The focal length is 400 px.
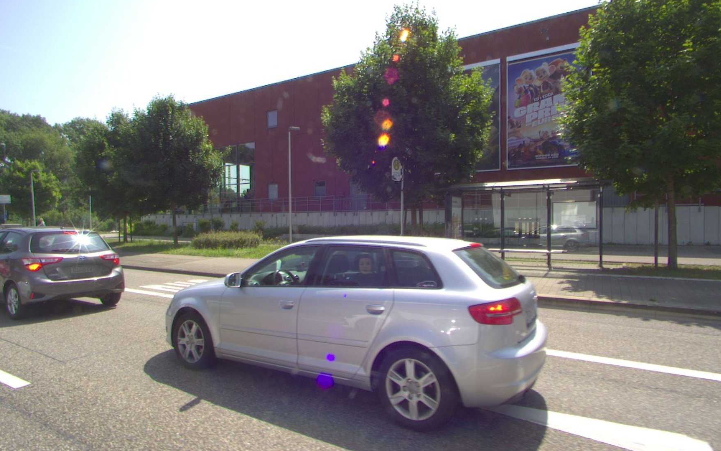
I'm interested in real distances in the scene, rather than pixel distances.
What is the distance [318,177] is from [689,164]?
24.3m

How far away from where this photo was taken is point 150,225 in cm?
3559

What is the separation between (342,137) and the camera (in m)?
13.4

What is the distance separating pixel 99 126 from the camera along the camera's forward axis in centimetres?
2478

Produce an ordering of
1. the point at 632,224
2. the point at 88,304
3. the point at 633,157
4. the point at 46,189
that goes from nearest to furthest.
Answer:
the point at 88,304 < the point at 633,157 < the point at 632,224 < the point at 46,189

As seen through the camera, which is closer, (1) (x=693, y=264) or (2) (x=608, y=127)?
(2) (x=608, y=127)

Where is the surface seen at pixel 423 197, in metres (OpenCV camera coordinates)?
(2.23, -0.94, 14.30)

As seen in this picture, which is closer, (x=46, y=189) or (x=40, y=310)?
(x=40, y=310)

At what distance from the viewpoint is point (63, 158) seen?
77.0 metres

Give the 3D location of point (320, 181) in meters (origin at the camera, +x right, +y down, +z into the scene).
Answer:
(-3.07, -3.28, 31.14)

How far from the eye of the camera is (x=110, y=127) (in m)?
25.3

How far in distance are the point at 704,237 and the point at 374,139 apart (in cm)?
1593

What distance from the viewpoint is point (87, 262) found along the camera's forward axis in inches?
283

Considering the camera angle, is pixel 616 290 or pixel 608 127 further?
pixel 608 127

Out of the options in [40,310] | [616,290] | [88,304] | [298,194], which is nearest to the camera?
[40,310]

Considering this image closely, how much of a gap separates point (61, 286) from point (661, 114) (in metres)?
14.3

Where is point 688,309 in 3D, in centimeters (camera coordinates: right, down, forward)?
(556, 137, 692)

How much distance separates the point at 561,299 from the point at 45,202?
163ft

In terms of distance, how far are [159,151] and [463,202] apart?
53.1 ft

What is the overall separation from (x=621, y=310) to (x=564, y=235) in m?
14.8

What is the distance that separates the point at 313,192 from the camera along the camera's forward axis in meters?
31.4

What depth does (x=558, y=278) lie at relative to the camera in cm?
1005

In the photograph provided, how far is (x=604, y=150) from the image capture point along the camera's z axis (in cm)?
1026
